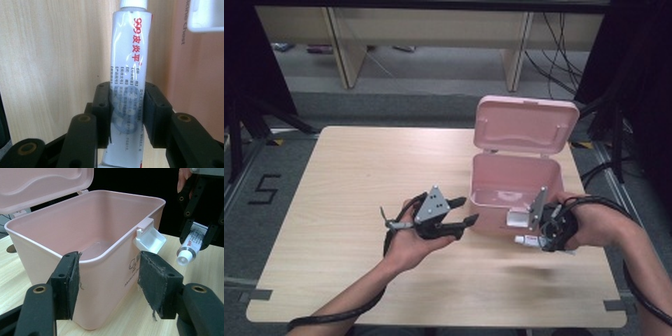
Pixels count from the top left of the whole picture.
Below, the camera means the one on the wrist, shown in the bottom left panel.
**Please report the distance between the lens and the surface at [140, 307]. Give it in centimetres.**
24.3 centimetres

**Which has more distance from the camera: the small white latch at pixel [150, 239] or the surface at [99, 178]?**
the surface at [99, 178]

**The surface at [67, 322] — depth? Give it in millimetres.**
214 millimetres

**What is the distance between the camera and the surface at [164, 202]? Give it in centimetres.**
26.2 centimetres

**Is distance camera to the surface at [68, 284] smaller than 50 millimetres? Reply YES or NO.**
NO

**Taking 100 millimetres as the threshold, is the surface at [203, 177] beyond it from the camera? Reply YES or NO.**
YES

